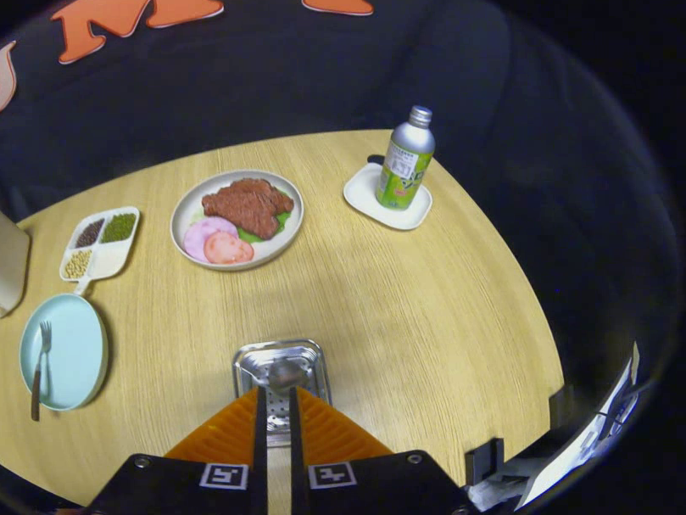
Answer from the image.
### The pale wooden table seen at (405, 320) nearer to the lens than the point at (166, 123)? (Y/N)
Y

### The round plate seen at (181, 215) nearer to the lens than the metal cutlery holder seen at (281, 369)? (Y/N)
N

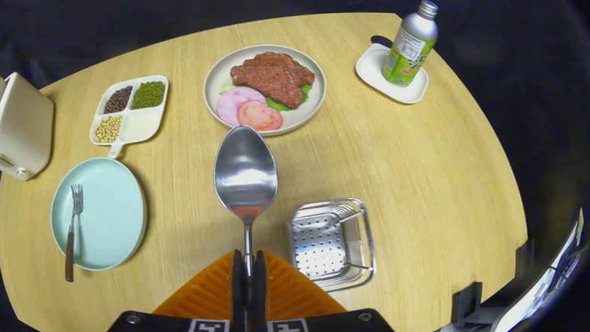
### The point at (146, 18) nearer to the lens than the dark-handled fork seen at (70, 243)? (Y/N)
N

### The round light-blue plate seen at (101, 214) nearer to the lens than the white square coaster seen at (374, 70)? (Y/N)
Y

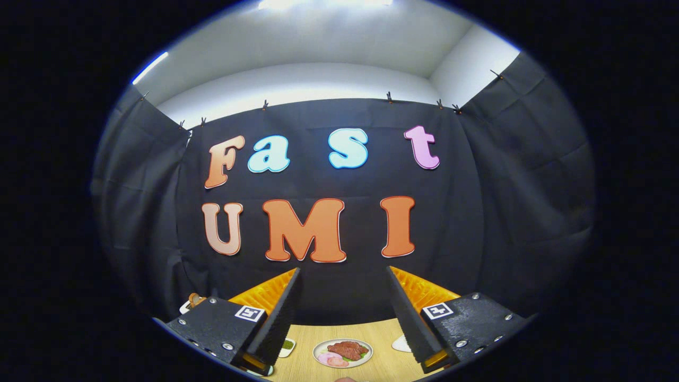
### The point at (242, 84) nearer to the lens than the black cloth wall seen at (478, 212)? (Y/N)
N

### The point at (401, 75) nearer to the lens than the point at (343, 311)? (Y/N)
N

